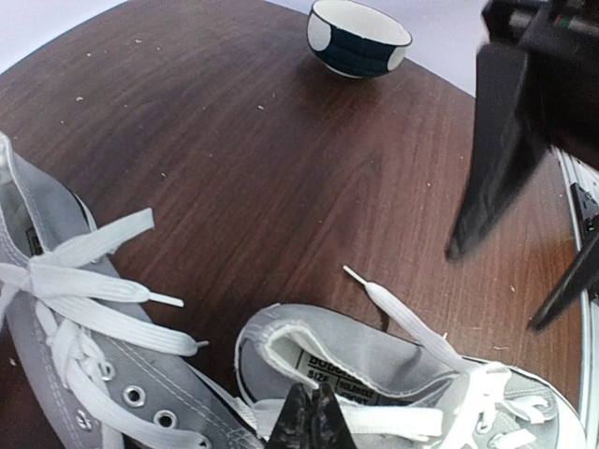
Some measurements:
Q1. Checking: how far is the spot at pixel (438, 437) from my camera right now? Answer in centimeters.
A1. Roughly 9.2 centimetres.

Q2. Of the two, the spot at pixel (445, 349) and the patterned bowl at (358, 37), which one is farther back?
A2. The patterned bowl at (358, 37).

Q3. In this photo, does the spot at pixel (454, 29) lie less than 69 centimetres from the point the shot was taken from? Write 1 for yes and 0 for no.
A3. 1

